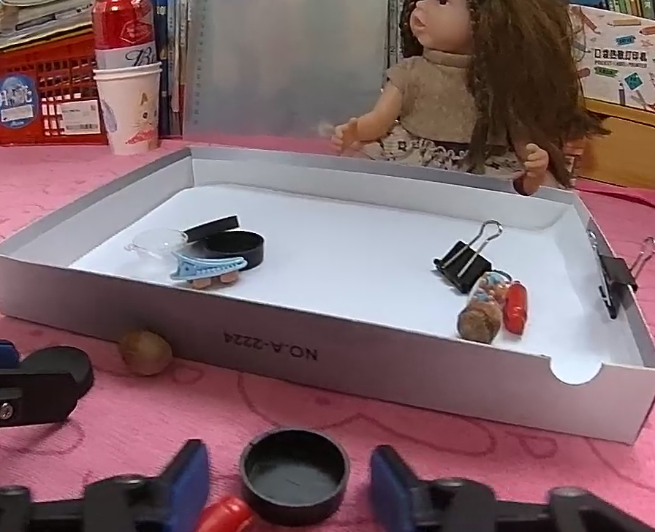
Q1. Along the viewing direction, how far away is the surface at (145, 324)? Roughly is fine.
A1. The camera is separated from the surface at (145, 324) by 22 centimeters.

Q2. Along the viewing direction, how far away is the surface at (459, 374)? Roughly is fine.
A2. The camera is separated from the surface at (459, 374) by 19 centimeters.

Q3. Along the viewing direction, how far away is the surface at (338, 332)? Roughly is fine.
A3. The camera is separated from the surface at (338, 332) by 19 centimeters.

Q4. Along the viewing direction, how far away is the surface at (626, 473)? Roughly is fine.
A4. The camera is separated from the surface at (626, 473) by 17 centimeters.

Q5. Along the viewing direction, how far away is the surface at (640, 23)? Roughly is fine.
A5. The camera is separated from the surface at (640, 23) by 46 centimeters.

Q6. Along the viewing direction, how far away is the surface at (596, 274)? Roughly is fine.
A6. The camera is separated from the surface at (596, 274) by 28 centimeters.

